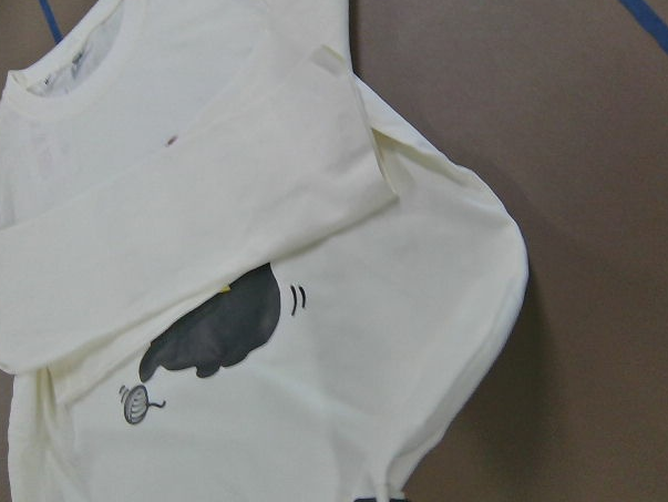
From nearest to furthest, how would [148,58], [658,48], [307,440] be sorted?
1. [658,48]
2. [307,440]
3. [148,58]

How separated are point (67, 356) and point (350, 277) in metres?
0.26

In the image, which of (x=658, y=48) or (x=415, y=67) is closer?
(x=658, y=48)

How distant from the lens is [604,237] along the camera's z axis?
271 millimetres

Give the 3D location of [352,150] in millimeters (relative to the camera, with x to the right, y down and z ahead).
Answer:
(12, -62, 315)

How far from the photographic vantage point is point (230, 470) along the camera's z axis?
1.138 feet

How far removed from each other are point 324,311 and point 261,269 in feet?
0.19

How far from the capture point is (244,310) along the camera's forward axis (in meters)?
0.36

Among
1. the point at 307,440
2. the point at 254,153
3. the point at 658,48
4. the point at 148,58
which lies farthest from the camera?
the point at 148,58

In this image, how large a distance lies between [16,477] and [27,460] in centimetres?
1.7

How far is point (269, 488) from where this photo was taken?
330 mm

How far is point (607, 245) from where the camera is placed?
0.887ft

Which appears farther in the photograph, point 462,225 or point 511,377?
point 462,225

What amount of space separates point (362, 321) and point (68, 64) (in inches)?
14.97

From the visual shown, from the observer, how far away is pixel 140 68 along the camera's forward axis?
431 millimetres

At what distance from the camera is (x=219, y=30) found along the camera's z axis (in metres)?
0.40

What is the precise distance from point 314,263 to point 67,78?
0.32 metres

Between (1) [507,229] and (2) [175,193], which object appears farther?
(2) [175,193]

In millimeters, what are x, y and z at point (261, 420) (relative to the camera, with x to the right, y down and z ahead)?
(-48, 112, 339)

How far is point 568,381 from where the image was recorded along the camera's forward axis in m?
0.27

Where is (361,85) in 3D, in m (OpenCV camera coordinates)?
(0.017, -0.104, 0.322)

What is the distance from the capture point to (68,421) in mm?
433

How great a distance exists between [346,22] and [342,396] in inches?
9.57
